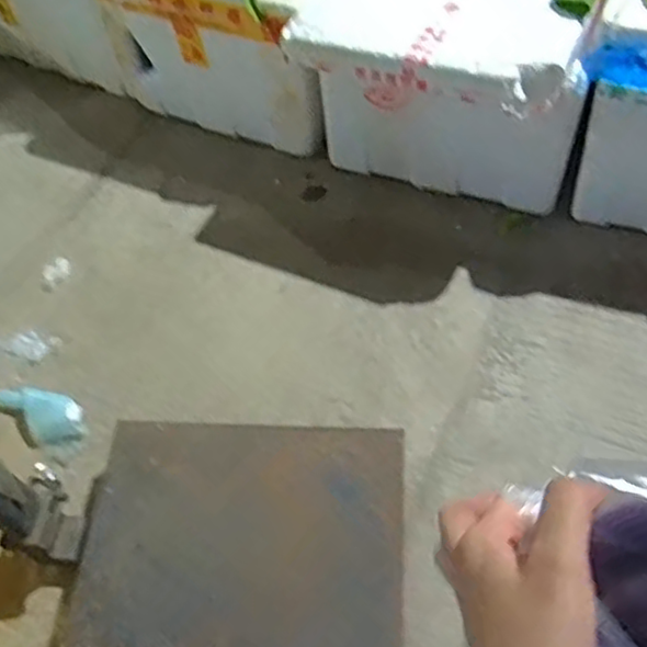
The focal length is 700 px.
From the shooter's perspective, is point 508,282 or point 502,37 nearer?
point 502,37

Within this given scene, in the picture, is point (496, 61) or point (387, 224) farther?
point (387, 224)

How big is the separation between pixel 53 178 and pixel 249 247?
48.0 cm

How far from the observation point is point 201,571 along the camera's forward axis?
890 mm

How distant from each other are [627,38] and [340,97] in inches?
18.33

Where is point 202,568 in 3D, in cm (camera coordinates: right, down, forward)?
(-15.0, 30.3, 89.2)

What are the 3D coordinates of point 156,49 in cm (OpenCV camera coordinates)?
(-32.7, -53.7, 135.3)

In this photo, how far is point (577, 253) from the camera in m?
1.245

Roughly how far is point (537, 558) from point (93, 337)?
1.011m

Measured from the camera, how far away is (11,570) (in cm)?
99.8

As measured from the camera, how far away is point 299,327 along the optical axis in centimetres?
117.8

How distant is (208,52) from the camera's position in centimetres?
129.5

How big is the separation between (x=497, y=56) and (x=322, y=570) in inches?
29.81

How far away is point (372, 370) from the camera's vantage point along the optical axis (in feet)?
3.667

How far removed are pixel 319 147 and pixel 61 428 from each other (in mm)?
716

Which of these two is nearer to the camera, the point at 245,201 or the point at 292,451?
the point at 292,451

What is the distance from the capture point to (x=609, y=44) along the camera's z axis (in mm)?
1010

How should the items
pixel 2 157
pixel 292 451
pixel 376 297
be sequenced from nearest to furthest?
pixel 292 451 → pixel 376 297 → pixel 2 157

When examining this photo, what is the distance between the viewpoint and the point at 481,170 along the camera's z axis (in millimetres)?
1201

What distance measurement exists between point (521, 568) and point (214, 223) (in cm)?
112.7

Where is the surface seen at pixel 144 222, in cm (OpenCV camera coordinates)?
(-34.9, -20.0, 136.7)

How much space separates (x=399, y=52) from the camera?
3.405 ft

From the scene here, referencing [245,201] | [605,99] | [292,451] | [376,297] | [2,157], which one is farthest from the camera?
[2,157]
